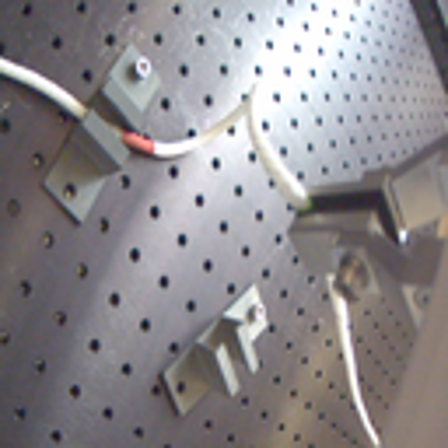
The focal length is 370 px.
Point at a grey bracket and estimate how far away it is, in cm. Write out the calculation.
Pixel: (208, 365)
Endpoints: (177, 408), (265, 313)
Span in pixels = √((265 - 177)² + (408 - 313)²) = 129 px
True span ≈ 8.5 cm
Depth = focal length · true span / span in pixels = 370 · 8.5 / 129 = 24.4 cm
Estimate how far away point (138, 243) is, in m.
0.227
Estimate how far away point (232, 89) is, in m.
0.269
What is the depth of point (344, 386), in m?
0.353
